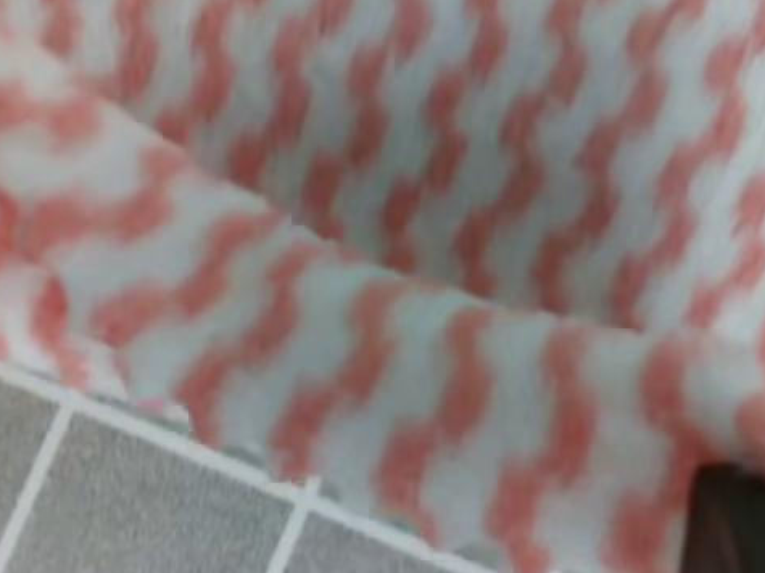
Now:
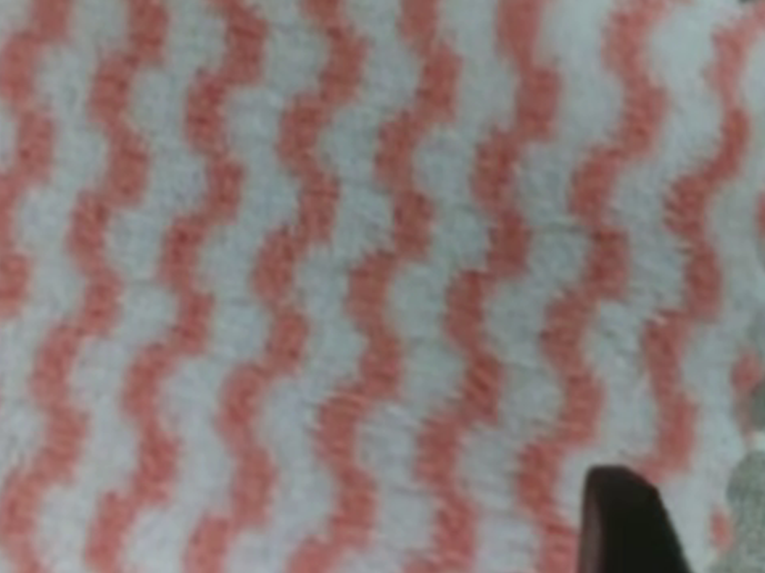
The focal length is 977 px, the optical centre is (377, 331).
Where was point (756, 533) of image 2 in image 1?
out of view
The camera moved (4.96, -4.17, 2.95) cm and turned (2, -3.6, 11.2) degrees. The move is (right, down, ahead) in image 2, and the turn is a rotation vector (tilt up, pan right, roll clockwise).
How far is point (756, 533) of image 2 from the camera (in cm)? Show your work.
Match in image 1: out of view, so can't triangulate
Depth ≈ 17.0 cm
